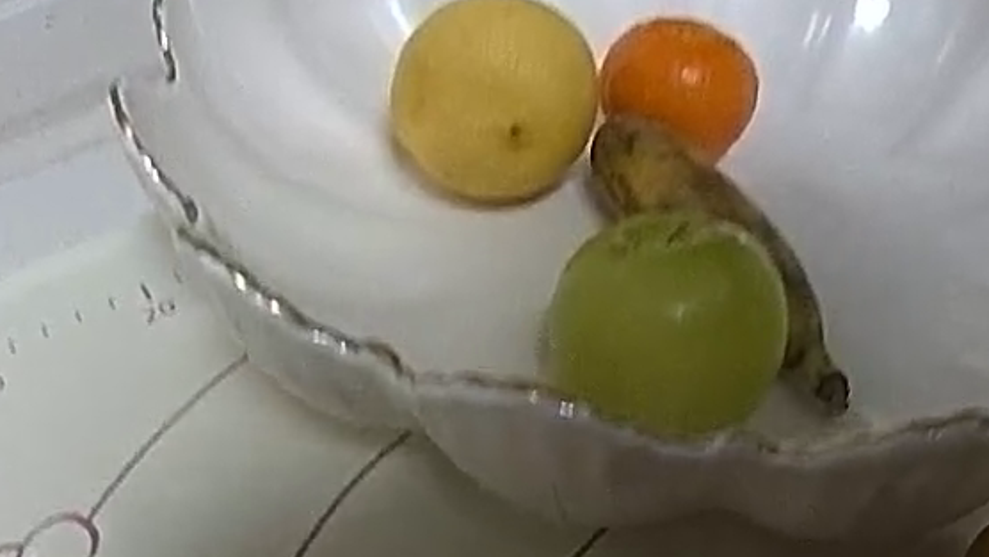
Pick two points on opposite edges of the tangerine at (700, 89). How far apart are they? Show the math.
Real span: about 4.4 cm
Opposite edges: (611, 48), (753, 114)
Apparent span = sqrt((753 - 611)^2 + (114 - 48)^2) = 157 px
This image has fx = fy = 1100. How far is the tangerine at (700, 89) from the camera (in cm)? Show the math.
Depth = focal length * real span / apparent span = 1100 * 4.4 / 157 = 30.8 cm
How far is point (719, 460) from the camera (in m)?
0.160
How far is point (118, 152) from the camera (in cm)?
33.5
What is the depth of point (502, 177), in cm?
27.0
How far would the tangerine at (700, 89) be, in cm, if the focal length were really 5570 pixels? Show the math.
Depth = focal length * real span / apparent span = 5570 * 4.4 / 157 = 156.1 cm
